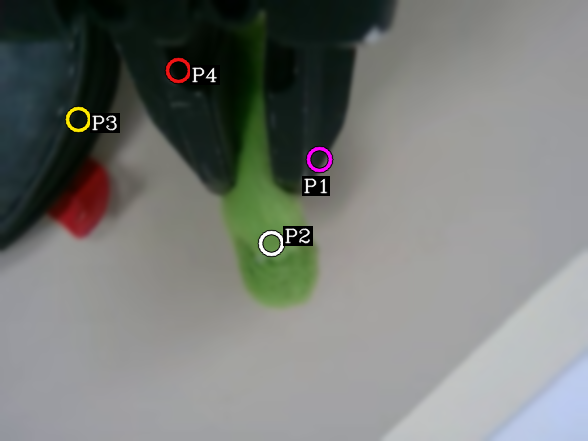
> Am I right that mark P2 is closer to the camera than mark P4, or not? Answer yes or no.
no
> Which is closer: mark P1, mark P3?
Going with mark P1.
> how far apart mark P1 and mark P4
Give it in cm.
Roughly 3.2 cm.
